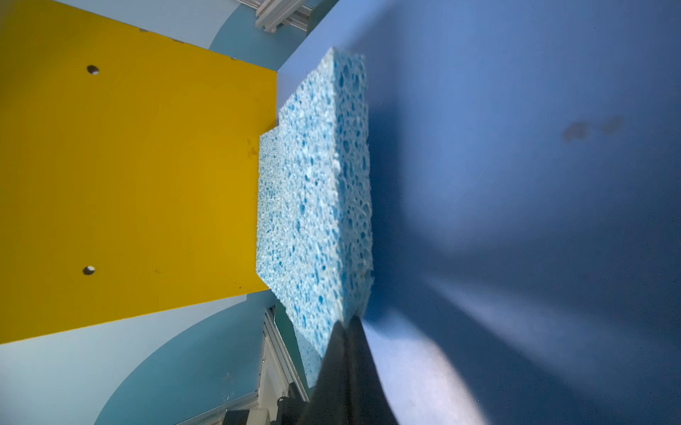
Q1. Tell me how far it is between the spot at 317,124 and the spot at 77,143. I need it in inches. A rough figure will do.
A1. about 7 in

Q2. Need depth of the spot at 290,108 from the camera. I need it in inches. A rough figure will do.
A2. about 5 in

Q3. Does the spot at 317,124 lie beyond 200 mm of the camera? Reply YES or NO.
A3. NO

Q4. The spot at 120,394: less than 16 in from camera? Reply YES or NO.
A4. NO

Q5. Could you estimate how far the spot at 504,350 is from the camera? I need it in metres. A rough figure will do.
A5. about 0.07 m

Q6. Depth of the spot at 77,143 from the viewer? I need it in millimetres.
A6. about 161 mm

